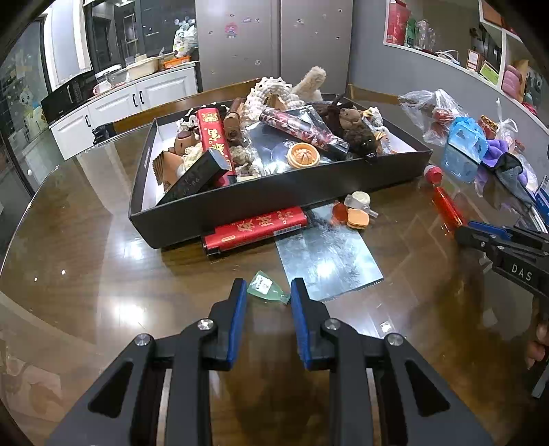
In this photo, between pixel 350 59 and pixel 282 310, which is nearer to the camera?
pixel 282 310

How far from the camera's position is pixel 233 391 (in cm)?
9.4

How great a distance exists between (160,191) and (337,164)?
0.168 meters

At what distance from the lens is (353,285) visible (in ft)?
0.446

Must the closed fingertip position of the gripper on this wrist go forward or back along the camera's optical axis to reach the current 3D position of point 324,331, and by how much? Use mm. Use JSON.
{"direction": "back", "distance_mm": 59}

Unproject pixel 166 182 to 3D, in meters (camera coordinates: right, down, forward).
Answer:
(-0.081, -0.038, 0.151)

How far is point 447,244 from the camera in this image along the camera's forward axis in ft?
0.508

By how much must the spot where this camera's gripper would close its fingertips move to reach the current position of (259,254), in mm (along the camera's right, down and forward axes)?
(-7, -17, 23)

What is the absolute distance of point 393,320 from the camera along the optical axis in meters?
0.117

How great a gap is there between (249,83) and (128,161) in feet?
1.177

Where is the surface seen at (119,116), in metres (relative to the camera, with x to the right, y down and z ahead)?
(-1.116, -0.849, 1.107)

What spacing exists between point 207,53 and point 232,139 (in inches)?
42.19

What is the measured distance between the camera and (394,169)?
7.18 inches

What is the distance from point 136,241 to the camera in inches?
6.33

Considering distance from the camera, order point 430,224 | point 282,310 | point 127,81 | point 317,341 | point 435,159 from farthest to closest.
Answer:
point 127,81
point 435,159
point 430,224
point 282,310
point 317,341

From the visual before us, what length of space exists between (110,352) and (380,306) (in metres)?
0.195

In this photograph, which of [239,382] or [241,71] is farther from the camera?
[241,71]

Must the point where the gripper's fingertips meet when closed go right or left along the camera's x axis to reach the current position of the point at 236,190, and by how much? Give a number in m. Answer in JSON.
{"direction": "left", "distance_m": 0.021}

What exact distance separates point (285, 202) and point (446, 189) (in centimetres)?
23.9

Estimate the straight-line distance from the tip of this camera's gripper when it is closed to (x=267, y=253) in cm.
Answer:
2.9

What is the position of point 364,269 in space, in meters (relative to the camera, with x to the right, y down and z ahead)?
(0.071, 0.029, 0.144)

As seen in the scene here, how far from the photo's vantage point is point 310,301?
9.3 cm

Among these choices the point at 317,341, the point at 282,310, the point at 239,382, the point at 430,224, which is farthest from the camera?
the point at 430,224

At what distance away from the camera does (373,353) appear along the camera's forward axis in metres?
0.061

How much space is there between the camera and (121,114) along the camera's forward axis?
1.108 metres

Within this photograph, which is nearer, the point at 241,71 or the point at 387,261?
the point at 387,261

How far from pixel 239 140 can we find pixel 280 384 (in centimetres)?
18.2
